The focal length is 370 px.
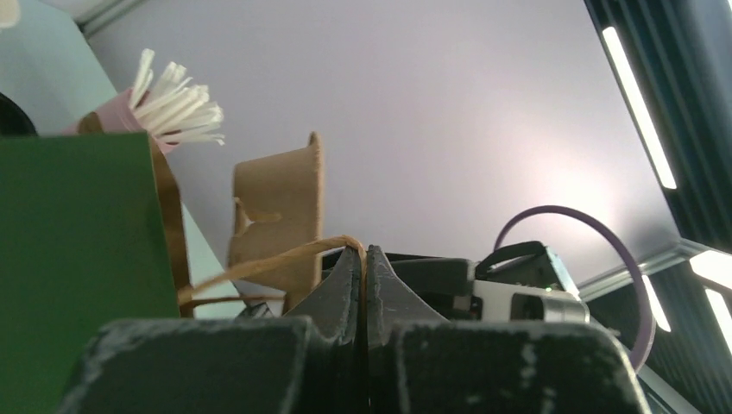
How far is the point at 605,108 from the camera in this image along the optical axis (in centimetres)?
79.2

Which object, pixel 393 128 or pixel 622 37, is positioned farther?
pixel 622 37

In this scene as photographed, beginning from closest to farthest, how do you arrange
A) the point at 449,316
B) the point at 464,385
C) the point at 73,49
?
the point at 464,385
the point at 449,316
the point at 73,49

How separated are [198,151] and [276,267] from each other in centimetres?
77.4

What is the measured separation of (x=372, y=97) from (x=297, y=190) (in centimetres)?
66.9

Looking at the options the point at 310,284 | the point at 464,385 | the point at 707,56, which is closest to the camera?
the point at 464,385

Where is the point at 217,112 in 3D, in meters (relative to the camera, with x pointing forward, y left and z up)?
(0.625, 0.254, 0.162)

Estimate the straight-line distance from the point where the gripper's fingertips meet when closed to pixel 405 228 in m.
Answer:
0.72

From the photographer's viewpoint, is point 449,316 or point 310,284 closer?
point 310,284

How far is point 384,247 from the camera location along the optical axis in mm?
868

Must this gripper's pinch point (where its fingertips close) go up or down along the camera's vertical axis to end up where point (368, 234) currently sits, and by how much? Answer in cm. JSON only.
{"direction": "down", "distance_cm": 4.2}

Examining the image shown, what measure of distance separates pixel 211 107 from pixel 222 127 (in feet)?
0.74

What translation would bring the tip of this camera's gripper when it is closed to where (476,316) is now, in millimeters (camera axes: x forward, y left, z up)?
(79, -68, -49)

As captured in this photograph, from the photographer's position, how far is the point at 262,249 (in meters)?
0.18

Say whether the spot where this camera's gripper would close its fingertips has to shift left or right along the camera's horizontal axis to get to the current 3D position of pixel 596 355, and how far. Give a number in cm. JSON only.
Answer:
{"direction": "right", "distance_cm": 2.1}

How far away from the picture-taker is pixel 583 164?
0.81 m

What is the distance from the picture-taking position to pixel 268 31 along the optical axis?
0.79 metres

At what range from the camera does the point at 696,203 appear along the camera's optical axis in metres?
2.14

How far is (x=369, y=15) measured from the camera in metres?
0.78

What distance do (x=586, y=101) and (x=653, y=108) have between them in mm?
1695

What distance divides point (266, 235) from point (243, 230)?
1.4cm

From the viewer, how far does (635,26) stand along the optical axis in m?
1.89

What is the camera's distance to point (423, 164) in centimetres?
83.1

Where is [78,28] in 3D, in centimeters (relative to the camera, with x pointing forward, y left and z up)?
(74.6, 58.9, 36.5)

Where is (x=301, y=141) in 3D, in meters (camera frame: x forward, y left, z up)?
(0.833, 0.149, 0.152)

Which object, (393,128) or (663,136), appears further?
(663,136)

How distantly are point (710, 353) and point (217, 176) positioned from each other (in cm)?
396.6
